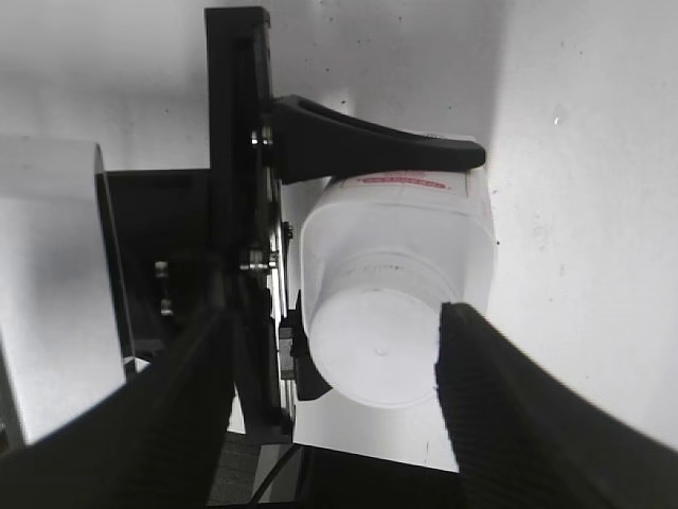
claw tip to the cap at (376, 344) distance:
11 millimeters.
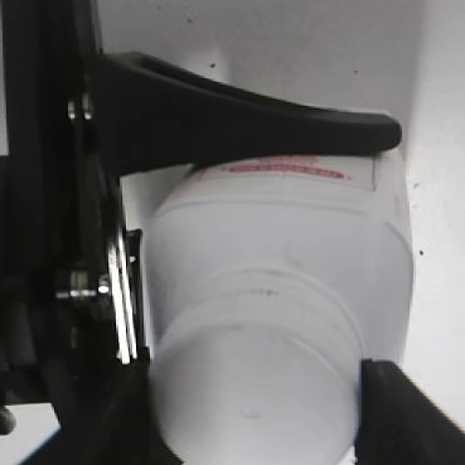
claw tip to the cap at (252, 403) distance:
17 millimeters.
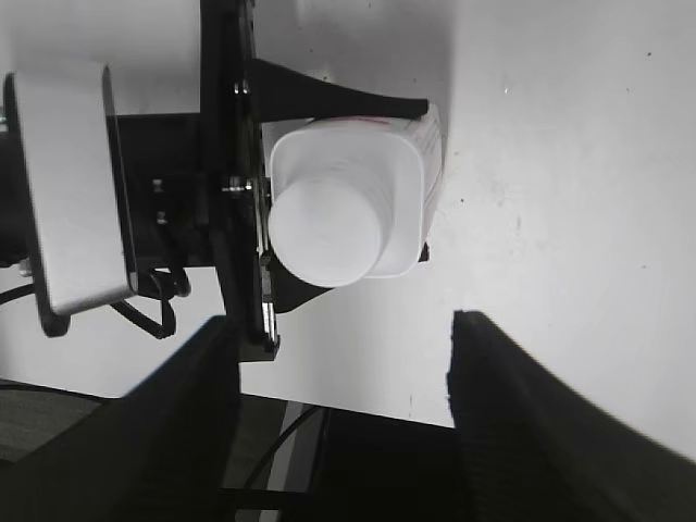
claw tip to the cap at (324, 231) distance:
55 millimeters.
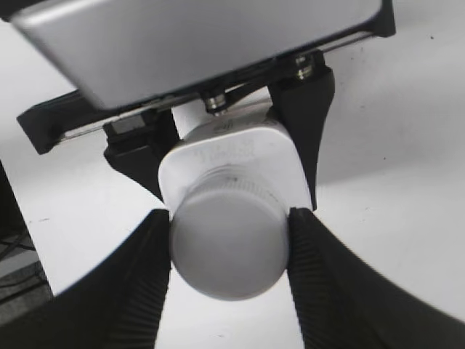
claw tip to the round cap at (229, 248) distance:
9 millimeters.
